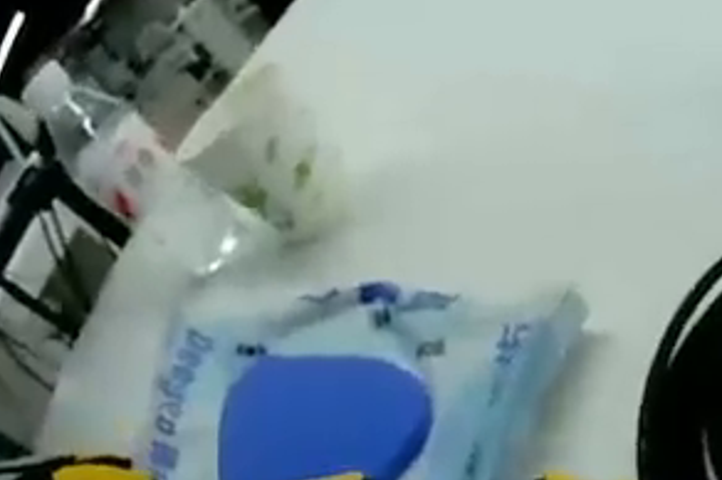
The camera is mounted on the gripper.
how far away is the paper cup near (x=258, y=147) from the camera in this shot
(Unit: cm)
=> 24.1
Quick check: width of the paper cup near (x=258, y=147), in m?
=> 0.058
